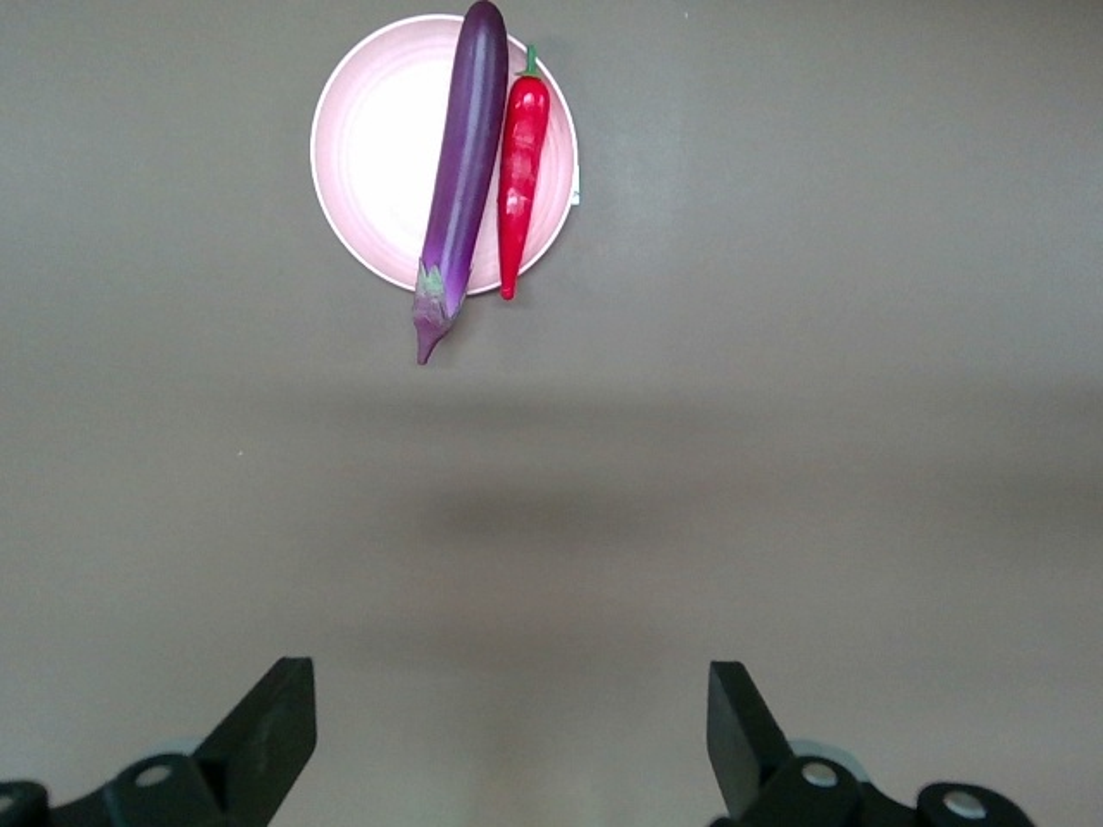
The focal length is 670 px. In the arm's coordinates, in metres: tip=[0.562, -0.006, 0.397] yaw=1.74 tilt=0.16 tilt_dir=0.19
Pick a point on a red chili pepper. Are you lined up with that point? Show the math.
Red chili pepper: at (529, 99)
Where the gripper would land: (542, 376)
Error right in the image ≈ -0.003 m
Error up in the image ≈ 0.207 m
Image right, in the arm's axes = (cos(yaw), sin(yaw)) = (cos(1.74), sin(1.74)) = (-0.168, 0.986)
Image up, in the arm's axes = (-sin(yaw), cos(yaw)) = (-0.986, -0.168)
Move = error right × image right + error up × image up = -0.003 × (-0.168, 0.986) + 0.207 × (-0.986, -0.168) = (-0.204, -0.038) m
Target = tip + move = (0.562, -0.006) + (-0.204, -0.038) = (0.358, -0.044) m
Length of the move = √((-0.204)² + (-0.038)²) = 0.208 m
Lined up (within 0.02 m)? 0.208 ≥ 0.02, so no
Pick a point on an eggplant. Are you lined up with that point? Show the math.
Eggplant: at (479, 64)
Where the gripper would land: (542, 376)
Error right in the image ≈ -0.034 m
Error up in the image ≈ 0.221 m
Image right, in the arm's axes = (cos(yaw), sin(yaw)) = (cos(1.74), sin(1.74)) = (-0.168, 0.986)
Image up, in the arm's axes = (-sin(yaw), cos(yaw)) = (-0.986, -0.168)
Move = error right × image right + error up × image up = -0.034 × (-0.168, 0.986) + 0.221 × (-0.986, -0.168) = (-0.212, -0.071) m
Target = tip + move = (0.562, -0.006) + (-0.212, -0.071) = (0.350, -0.077) m
Length of the move = √((-0.212)² + (-0.071)²) = 0.224 m
Lined up (within 0.02 m)? 0.224 ≥ 0.02, so no
